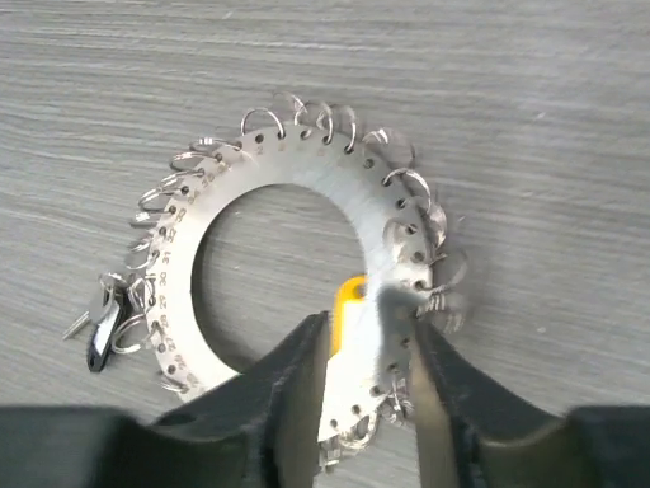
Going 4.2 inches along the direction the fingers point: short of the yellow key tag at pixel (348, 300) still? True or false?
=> false
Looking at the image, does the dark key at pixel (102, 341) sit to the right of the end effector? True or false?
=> false
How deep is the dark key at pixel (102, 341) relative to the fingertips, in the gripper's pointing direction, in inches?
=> roughly 2.1 inches
